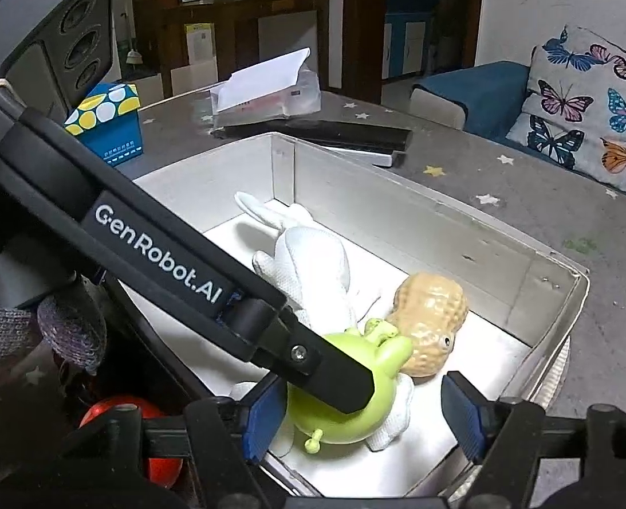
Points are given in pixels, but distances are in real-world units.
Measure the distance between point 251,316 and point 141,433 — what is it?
0.04 metres

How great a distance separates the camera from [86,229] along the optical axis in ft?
0.28

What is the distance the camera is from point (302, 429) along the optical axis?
6.45 inches

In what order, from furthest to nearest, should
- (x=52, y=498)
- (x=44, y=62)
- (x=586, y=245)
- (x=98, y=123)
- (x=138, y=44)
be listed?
1. (x=138, y=44)
2. (x=98, y=123)
3. (x=586, y=245)
4. (x=44, y=62)
5. (x=52, y=498)

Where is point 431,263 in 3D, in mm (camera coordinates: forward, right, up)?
(288, 82, -6)

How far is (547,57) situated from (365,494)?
5.437ft

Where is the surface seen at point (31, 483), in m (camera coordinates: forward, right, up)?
(0.053, -0.050, -0.037)

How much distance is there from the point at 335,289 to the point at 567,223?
26.9 centimetres

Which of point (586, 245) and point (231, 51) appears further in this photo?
point (231, 51)

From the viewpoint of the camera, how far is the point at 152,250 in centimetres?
9.3

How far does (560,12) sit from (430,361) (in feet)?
6.41

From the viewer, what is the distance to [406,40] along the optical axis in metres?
3.04

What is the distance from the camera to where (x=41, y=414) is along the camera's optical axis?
222 mm

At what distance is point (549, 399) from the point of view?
21.6 centimetres

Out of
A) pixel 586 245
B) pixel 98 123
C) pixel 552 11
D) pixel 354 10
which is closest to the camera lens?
pixel 586 245

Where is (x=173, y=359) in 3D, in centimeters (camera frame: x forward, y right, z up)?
(16.8, -5.9, -4.3)

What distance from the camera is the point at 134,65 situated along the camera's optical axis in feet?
12.83

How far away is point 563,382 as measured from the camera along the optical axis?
8.82 inches

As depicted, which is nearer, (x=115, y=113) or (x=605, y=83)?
(x=115, y=113)

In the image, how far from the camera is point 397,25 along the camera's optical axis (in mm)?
2860

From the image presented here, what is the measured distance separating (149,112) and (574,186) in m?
0.67

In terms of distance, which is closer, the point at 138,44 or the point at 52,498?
the point at 52,498

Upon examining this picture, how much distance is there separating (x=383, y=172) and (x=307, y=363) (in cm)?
19.9
